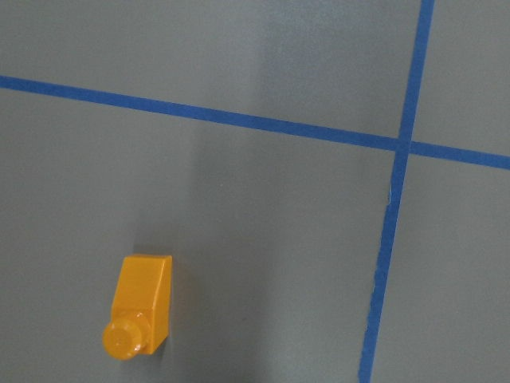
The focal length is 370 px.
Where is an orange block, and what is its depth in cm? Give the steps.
Position in the image: (137, 329)
Edge pixels: (134, 355), (140, 254)
Span in pixels = √((140 - 134)² + (355 - 254)²) = 101 px
Actual span ≈ 7.0 cm
Distance from the camera = focal length · actual span / span in pixels = 370 · 7.0 / 101 = 25.6 cm
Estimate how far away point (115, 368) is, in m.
0.29
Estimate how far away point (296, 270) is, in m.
0.29
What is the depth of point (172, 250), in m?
0.29
